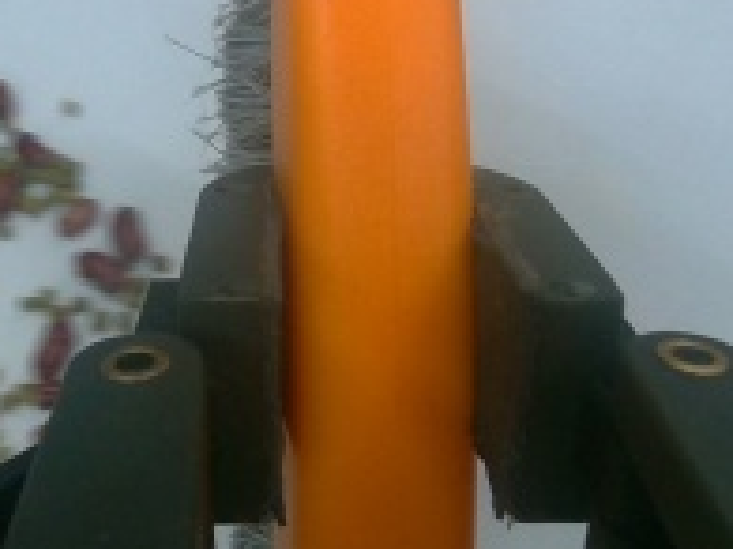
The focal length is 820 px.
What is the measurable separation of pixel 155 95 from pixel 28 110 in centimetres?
3.9

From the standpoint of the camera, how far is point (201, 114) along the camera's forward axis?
24.1 centimetres

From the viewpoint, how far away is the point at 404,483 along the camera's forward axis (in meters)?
0.081

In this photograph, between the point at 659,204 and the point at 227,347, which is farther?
the point at 659,204

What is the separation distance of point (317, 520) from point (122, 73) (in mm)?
200

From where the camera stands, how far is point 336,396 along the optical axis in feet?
0.267

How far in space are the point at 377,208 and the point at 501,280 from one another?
1.4cm

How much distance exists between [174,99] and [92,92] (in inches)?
1.02

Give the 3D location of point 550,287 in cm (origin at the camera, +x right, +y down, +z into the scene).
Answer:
(1.6, 0.1, 7.5)

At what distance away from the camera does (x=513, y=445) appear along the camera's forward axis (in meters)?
0.078

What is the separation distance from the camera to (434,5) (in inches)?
3.20

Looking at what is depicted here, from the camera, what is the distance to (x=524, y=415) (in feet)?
0.250

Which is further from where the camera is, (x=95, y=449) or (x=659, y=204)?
(x=659, y=204)

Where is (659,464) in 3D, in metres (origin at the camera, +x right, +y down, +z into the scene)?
(0.022, 0.014, 0.065)

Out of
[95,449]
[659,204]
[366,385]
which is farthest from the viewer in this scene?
[659,204]

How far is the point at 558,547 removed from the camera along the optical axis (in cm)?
19.4

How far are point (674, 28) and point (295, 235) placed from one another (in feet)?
0.728

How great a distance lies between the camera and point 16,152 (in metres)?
0.230

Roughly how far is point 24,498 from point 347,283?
37 millimetres

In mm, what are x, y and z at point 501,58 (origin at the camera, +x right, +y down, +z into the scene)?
(41, -67, 255)

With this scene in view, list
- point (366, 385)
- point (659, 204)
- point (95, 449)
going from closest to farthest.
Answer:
point (95, 449) → point (366, 385) → point (659, 204)

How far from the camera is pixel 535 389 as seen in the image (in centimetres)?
7.5
